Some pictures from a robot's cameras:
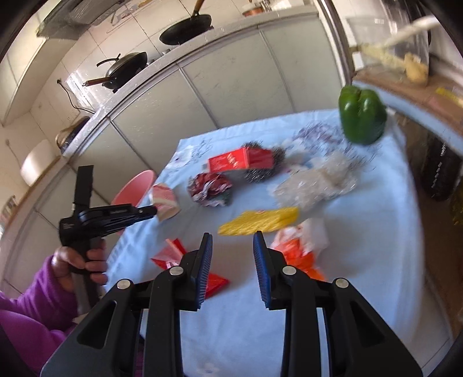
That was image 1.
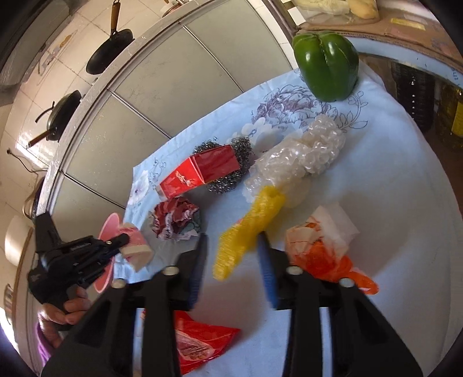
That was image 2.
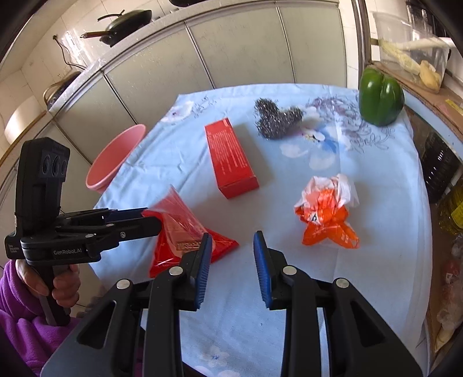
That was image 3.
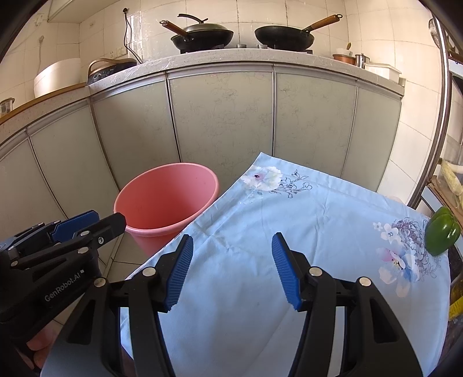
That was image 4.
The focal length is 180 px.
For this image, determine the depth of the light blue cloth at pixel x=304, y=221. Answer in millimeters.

roughly 268 mm

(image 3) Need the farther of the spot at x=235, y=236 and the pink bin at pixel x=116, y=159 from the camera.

the pink bin at pixel x=116, y=159

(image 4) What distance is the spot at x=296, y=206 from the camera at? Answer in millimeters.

roughly 295 mm

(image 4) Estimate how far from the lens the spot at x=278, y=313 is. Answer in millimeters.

roughly 160 mm

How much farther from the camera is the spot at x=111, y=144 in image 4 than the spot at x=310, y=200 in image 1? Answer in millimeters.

480 mm

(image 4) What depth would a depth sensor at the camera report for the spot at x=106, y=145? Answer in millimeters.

roughly 656 mm

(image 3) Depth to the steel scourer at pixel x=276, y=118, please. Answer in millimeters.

roughly 220 mm

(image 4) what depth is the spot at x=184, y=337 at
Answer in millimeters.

roughly 139 mm

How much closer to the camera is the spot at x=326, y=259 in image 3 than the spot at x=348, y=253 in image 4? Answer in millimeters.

79 mm

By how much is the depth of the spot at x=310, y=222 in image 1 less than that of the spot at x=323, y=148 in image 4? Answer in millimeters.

577 mm

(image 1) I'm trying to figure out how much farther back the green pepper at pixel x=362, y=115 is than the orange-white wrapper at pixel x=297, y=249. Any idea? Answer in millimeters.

roughly 34 mm

